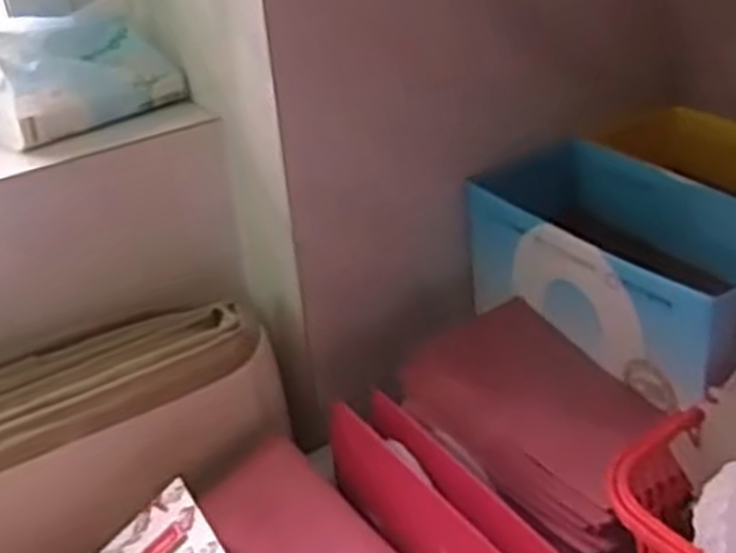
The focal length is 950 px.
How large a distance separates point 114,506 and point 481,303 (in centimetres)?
29.6

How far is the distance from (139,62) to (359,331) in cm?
25.2

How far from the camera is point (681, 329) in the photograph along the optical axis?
562 millimetres

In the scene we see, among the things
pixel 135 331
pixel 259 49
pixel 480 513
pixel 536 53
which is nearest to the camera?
pixel 480 513

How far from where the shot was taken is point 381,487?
0.582 metres

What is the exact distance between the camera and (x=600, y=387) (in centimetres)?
62.6

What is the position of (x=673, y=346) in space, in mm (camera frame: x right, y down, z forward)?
(180, 40, 572)

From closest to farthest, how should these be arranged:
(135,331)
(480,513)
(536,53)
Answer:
(480,513) < (135,331) < (536,53)

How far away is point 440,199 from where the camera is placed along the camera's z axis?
726 mm

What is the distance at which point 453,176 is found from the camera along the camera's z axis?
72.5 cm

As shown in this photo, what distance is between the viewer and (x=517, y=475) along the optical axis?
1.867 ft

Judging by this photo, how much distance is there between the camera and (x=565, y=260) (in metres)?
0.620

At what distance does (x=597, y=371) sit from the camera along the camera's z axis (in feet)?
2.093

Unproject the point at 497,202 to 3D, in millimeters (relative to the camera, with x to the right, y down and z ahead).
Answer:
(91, -53, 665)

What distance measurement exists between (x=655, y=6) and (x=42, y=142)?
493mm

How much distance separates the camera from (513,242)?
2.181 feet

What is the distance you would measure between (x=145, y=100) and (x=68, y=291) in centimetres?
17.0

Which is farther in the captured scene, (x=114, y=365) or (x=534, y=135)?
(x=534, y=135)

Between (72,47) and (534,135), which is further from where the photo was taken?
(534,135)

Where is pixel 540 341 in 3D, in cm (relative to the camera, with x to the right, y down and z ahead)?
(11.8, 4.3, 66.4)

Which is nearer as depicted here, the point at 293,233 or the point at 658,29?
the point at 293,233

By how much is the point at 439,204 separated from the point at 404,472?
236mm

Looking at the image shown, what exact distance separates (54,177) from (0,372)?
1.106ft
